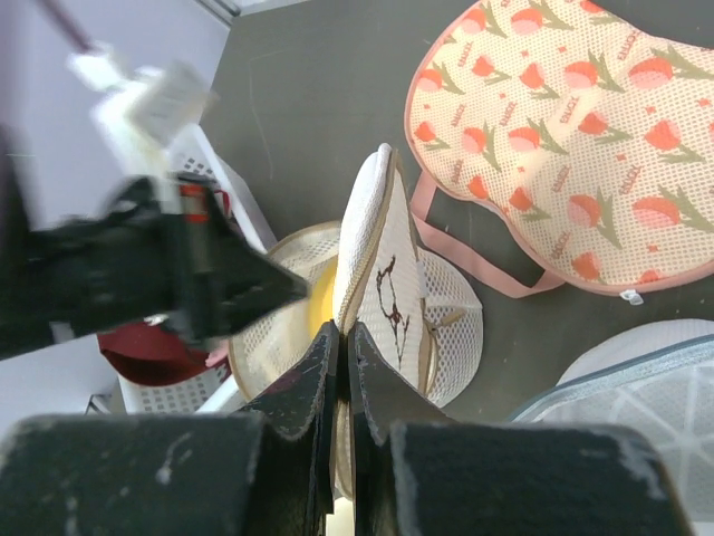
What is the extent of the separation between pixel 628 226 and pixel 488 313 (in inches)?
5.15

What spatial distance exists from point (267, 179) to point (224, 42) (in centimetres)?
36.6

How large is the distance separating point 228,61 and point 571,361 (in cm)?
70.1

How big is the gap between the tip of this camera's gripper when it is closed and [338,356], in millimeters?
36

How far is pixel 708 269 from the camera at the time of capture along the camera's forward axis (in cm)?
27.4

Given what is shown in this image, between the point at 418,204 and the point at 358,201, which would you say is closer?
the point at 358,201

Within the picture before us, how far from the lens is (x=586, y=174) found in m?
0.336

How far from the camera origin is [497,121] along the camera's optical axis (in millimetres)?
389

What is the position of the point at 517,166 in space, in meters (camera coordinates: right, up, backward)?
(0.137, 0.090, -0.373)

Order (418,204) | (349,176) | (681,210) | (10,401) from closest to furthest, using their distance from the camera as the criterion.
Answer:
(681,210) → (418,204) → (349,176) → (10,401)

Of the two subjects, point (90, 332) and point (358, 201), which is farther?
point (90, 332)

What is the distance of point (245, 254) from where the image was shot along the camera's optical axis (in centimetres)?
27.7

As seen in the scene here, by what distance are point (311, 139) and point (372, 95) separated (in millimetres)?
98

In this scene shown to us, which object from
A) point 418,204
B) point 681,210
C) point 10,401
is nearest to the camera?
point 681,210

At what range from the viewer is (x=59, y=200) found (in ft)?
2.166

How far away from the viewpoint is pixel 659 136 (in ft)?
1.013

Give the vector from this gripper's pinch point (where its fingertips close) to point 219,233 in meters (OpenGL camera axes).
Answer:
(-0.077, 0.042, -0.107)

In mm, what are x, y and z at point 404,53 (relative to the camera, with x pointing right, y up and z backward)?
(56, 257, -510)

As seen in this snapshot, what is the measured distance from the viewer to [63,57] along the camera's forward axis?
0.625 metres

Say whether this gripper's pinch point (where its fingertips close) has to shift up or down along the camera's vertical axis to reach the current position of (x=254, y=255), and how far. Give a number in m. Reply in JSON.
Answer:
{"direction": "up", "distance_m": 0.031}

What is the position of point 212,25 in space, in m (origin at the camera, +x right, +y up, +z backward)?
(-0.258, 0.441, -0.775)

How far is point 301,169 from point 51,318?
40.4cm

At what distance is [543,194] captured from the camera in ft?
1.159

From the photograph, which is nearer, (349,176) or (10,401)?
(349,176)

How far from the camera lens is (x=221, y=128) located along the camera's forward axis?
2.314 feet

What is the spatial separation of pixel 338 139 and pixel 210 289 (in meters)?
0.349

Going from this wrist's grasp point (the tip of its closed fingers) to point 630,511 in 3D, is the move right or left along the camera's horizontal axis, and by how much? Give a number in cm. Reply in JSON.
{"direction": "right", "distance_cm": 2.3}
